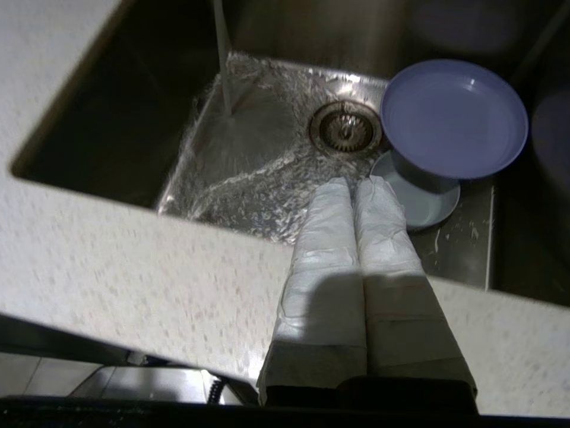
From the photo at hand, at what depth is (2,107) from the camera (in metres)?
0.370

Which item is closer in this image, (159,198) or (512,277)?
(512,277)

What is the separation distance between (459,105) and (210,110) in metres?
0.375

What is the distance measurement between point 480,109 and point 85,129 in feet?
1.602

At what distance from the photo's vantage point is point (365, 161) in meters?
0.563

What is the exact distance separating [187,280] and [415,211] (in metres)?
0.342

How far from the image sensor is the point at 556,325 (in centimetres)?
24.3

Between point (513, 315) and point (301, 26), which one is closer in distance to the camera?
point (513, 315)

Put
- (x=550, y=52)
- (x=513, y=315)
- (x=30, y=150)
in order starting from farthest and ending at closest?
(x=550, y=52) > (x=30, y=150) > (x=513, y=315)

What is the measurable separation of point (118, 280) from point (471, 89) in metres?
0.502

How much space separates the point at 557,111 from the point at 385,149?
0.224 m

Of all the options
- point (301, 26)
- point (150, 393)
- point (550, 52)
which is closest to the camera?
point (550, 52)

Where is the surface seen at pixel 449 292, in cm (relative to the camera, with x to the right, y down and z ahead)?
(11.5, 5.5, 26.1)

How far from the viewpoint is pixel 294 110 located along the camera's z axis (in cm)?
60.8

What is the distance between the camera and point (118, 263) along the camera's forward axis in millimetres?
295

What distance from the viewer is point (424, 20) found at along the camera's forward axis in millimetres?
520

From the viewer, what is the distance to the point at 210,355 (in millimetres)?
260

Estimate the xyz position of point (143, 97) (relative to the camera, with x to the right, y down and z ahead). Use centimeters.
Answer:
(-17.6, -14.6, 49.3)

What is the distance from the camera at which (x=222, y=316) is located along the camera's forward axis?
27.0 cm

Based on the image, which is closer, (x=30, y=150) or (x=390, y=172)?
(x=30, y=150)

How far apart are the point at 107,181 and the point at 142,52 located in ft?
0.535

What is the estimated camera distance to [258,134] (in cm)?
59.3

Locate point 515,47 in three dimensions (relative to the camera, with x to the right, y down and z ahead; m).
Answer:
(0.314, -0.227, 0.499)
